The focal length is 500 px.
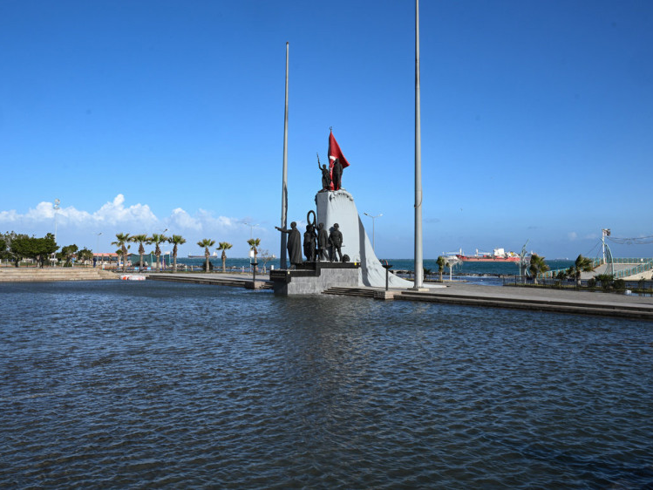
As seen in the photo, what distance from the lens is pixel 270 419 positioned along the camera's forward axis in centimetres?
655

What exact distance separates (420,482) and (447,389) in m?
3.63

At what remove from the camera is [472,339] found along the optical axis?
13.3 meters

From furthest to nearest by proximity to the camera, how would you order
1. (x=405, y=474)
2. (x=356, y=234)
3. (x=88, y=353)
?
(x=356, y=234), (x=88, y=353), (x=405, y=474)

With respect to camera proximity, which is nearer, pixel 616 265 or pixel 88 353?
pixel 88 353

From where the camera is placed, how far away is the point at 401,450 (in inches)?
223

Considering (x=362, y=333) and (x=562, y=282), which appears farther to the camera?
(x=562, y=282)

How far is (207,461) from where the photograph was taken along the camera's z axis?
5.15 metres

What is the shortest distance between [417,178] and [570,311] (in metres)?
9.61

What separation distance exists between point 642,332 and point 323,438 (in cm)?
1262

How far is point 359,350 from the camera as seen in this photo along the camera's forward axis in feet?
38.2

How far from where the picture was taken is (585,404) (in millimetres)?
7604

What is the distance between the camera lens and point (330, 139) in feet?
113

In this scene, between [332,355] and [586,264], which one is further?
[586,264]

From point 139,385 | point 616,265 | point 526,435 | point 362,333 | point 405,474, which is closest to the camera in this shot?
point 405,474

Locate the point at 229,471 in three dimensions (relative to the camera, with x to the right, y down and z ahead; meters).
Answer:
(-0.97, 2.27, 4.94)

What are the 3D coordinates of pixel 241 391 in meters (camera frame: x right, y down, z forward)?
(-1.37, 2.34, 7.84)

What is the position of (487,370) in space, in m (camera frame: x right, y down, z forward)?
(3.03, 2.39, 9.67)

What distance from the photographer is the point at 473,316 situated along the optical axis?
61.6 ft

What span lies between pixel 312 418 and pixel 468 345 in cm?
678

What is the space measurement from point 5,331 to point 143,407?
30.1 feet

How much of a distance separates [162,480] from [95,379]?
14.8 ft

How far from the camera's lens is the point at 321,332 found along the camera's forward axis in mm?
14140
